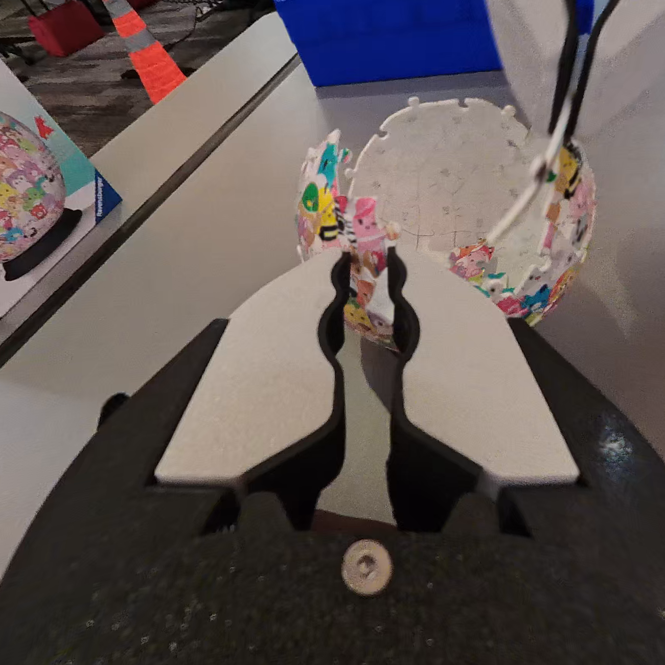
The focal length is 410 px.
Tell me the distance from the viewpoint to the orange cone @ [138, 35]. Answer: 152.0 cm
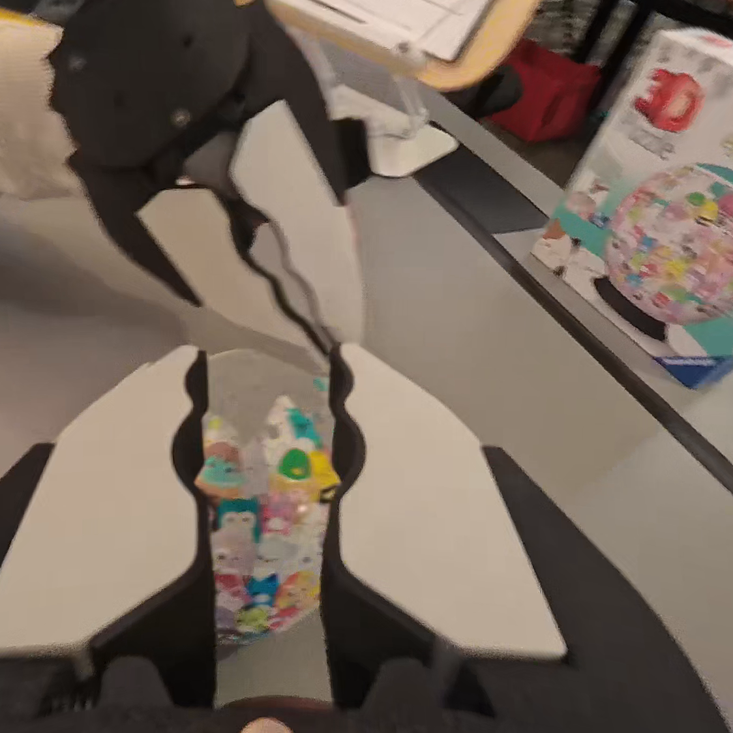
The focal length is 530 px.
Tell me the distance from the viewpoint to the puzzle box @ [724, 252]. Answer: 43.9 cm
